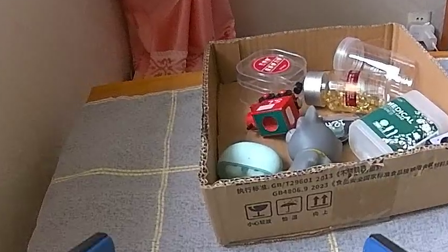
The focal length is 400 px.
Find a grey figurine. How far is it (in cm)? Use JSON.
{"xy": [312, 143], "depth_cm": 32.9}
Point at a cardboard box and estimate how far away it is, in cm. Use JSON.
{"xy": [350, 191], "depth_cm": 29.4}
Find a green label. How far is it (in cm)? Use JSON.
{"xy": [400, 124], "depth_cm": 33.2}
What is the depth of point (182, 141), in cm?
43.7
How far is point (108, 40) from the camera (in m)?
0.771
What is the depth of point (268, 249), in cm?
32.1
